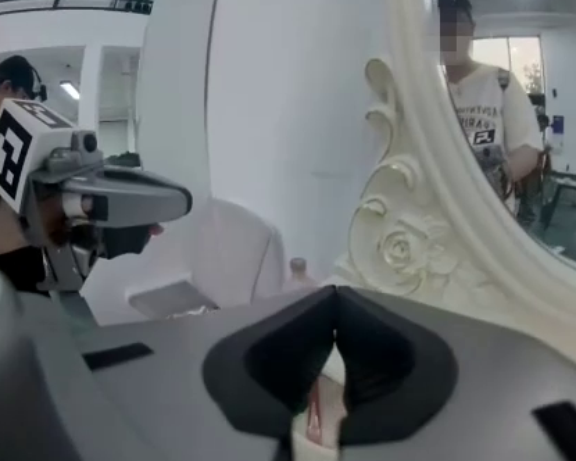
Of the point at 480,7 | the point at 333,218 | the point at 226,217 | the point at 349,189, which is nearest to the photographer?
the point at 480,7

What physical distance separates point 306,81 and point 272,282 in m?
0.475

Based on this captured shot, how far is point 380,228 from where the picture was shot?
0.837 feet

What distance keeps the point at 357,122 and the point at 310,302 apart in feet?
0.905

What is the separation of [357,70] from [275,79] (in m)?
0.221

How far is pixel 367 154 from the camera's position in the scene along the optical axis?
0.277 metres

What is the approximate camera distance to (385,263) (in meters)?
0.262

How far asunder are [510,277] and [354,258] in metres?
0.200

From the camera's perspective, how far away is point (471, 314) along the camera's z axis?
0.193m

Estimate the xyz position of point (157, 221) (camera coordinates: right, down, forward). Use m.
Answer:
(-0.110, -0.004, 0.172)

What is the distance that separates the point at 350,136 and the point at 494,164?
0.210 m

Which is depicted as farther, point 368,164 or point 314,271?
point 314,271

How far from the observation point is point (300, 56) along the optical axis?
0.320 m

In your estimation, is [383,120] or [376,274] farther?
[376,274]

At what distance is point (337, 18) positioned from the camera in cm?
23.3

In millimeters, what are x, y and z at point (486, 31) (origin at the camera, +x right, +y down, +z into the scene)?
(207, -210, 93)

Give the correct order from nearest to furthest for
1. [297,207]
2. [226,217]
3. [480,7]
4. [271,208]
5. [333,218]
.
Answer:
1. [480,7]
2. [333,218]
3. [297,207]
4. [271,208]
5. [226,217]

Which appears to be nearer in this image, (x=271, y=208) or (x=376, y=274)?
(x=376, y=274)

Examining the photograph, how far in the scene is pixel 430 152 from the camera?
16.7cm

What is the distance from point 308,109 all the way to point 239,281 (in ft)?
1.575

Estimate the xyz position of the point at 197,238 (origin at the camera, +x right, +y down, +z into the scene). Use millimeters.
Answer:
(-350, 37, 828)

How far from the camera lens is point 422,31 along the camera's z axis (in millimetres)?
119

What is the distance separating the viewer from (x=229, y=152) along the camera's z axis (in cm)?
62.8
